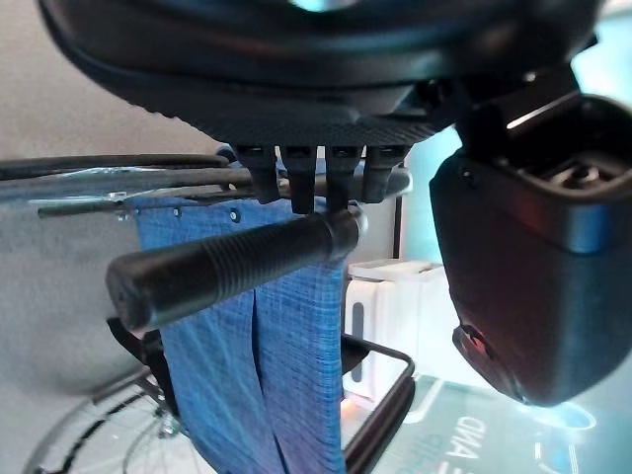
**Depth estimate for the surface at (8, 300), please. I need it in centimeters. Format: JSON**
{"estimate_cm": 52.1}

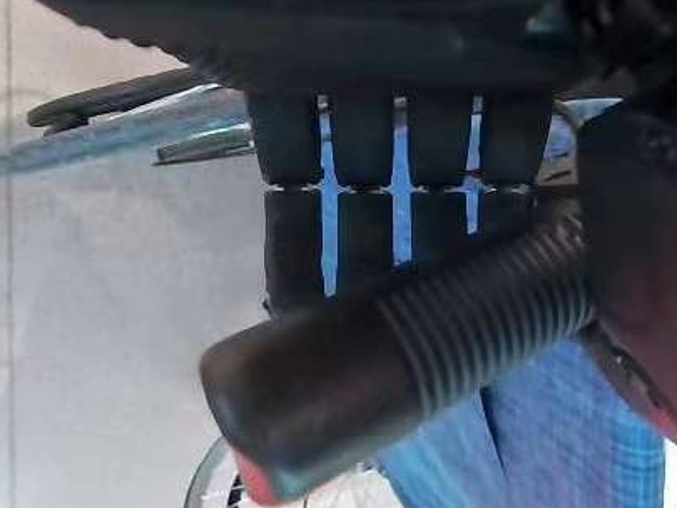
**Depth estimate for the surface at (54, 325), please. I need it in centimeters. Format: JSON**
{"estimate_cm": 66.6}

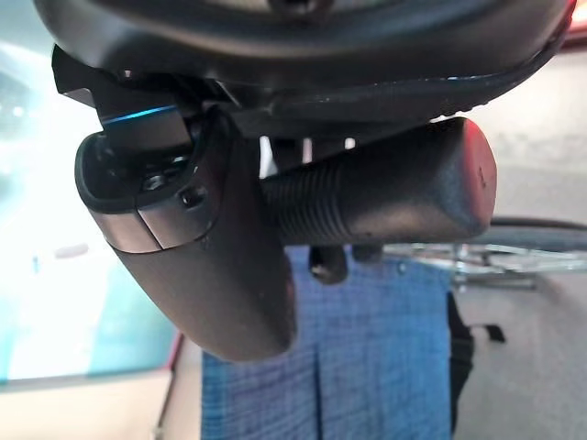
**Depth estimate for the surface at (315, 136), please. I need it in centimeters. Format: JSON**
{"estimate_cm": 7.4}

